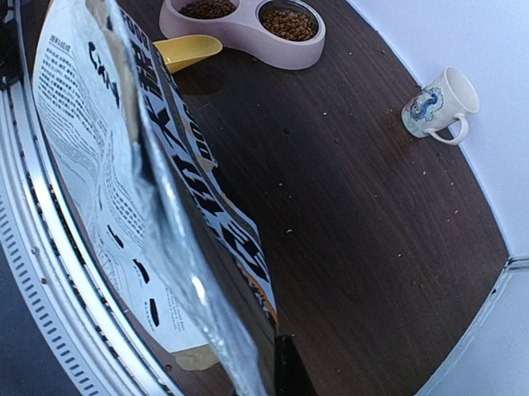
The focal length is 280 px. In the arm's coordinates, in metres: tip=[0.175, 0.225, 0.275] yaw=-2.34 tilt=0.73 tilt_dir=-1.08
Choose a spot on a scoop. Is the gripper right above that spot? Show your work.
Scoop: at (183, 51)
Where the gripper would land: (218, 294)
Error right in the image ≈ -0.073 m
Error up in the image ≈ 0.334 m
Image right, in the arm's axes = (cos(yaw), sin(yaw)) = (cos(-2.34), sin(-2.34)) = (-0.696, -0.718)
Image up, in the arm's axes = (-sin(yaw), cos(yaw)) = (0.718, -0.696)
Move = error right × image right + error up × image up = -0.073 × (-0.696, -0.718) + 0.334 × (0.718, -0.696) = (0.291, -0.180) m
Target = tip + move = (0.175, 0.225) + (0.291, -0.180) = (0.466, 0.045) m
Length of the move = √(0.291² + (-0.180)²) = 0.342 m
Lined up (within 0.02 m)? 0.342 ≥ 0.02, so no
